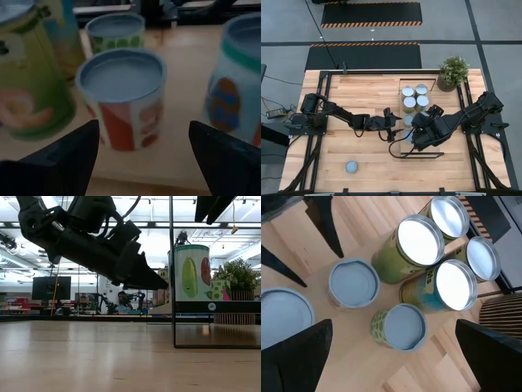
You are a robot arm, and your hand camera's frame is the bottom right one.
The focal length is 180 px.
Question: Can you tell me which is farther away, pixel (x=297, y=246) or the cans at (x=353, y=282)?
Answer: Pixel (x=297, y=246) is further away.

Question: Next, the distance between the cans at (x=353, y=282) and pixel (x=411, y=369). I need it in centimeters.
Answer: Looks like 21.3 centimeters.

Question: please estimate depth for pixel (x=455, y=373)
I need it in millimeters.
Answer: Around 373 millimeters.

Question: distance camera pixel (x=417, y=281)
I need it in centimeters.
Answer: Somewhere near 25.7 centimeters.

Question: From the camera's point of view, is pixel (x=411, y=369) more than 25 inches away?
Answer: no

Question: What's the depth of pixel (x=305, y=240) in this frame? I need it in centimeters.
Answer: I'd say 29.8 centimeters.

